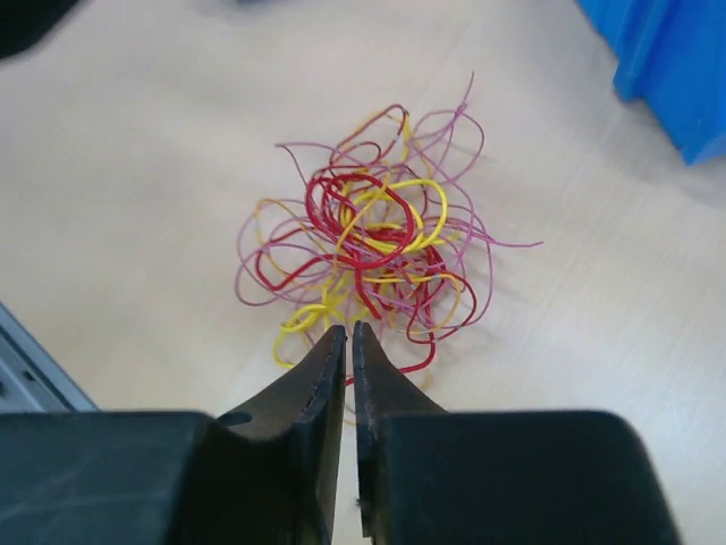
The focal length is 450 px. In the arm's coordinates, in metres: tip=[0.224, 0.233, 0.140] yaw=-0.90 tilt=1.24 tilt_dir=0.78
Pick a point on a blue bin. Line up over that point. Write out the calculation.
Blue bin: at (669, 42)
Going straight down, the gripper lands at: (417, 376)
Gap right in the image ≈ 0.139 m
Gap up in the image ≈ 0.140 m
Image right, in the arm's axes = (cos(yaw), sin(yaw)) = (cos(-0.90), sin(-0.90)) = (0.622, -0.783)
Image up, in the arm's axes = (-sin(yaw), cos(yaw)) = (0.783, 0.622)
Move = gap right × image right + gap up × image up = 0.139 × (0.622, -0.783) + 0.140 × (0.783, 0.622) = (0.196, -0.022) m
New position = tip + move = (0.224, 0.233) + (0.196, -0.022) = (0.420, 0.211) m
Length of the move = √(0.196² + (-0.022)²) = 0.197 m
Lined up to begin with (within 0.02 m)? 0.197 ≥ 0.02, so no
